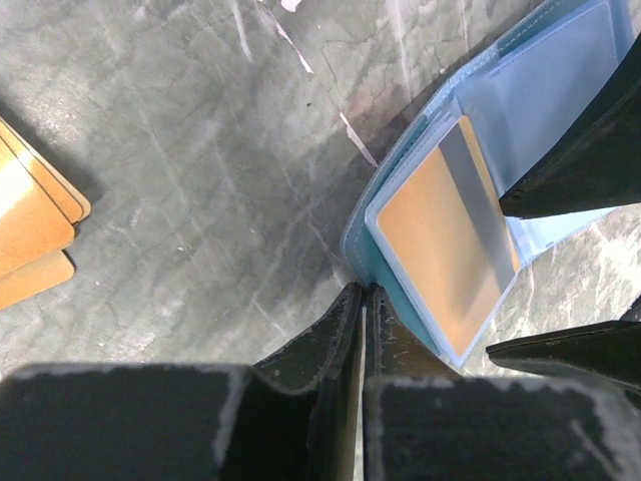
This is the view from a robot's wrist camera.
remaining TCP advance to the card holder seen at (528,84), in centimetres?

Looks like 7.8 cm.

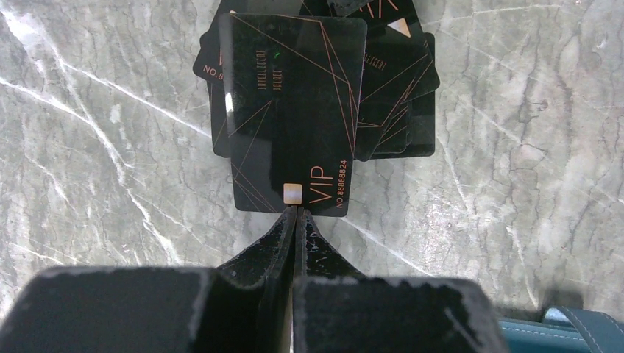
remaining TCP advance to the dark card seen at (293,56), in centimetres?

Looks like 2.7 cm.

